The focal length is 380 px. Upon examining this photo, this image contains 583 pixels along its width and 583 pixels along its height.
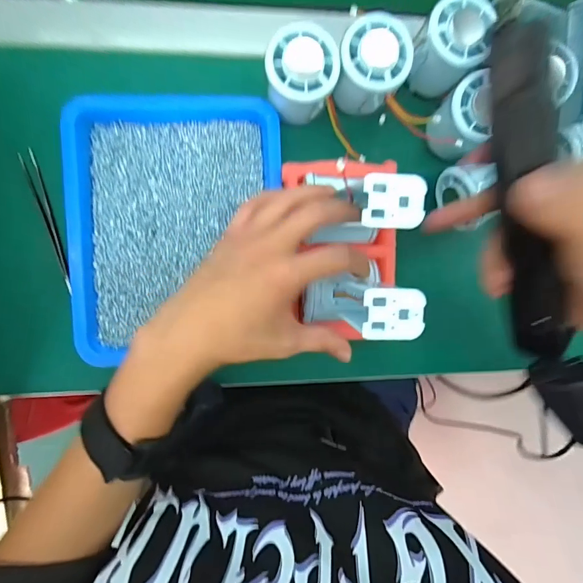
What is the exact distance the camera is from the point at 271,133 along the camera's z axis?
0.317 m

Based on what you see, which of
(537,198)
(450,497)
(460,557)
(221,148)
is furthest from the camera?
(450,497)

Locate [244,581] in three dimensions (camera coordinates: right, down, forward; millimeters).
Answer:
(-29, 179, 235)

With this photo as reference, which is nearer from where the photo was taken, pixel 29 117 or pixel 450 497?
pixel 29 117

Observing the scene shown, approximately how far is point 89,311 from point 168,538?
18.2cm

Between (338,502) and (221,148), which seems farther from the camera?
(221,148)

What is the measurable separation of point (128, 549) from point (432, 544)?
0.642 feet

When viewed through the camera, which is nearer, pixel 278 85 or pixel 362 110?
pixel 278 85

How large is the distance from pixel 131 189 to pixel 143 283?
81mm

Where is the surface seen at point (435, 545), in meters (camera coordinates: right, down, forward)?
(0.092, 0.162, 0.242)

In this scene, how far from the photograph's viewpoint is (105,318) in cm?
32.1

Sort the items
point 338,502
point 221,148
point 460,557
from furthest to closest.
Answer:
point 221,148, point 338,502, point 460,557

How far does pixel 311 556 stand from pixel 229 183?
0.952 ft

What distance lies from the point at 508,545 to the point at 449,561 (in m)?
0.516

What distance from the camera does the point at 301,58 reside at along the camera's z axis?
0.286 m

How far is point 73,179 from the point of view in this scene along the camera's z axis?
0.303 metres

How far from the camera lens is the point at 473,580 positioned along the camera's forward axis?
222 millimetres

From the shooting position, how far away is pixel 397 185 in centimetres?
19.1

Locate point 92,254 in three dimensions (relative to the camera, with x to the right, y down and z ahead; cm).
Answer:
(-16.6, -3.1, 31.7)

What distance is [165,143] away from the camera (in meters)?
0.328

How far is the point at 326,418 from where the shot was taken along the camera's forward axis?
0.389 meters

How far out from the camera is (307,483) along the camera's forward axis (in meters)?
0.307

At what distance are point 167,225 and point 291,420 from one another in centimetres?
22.3
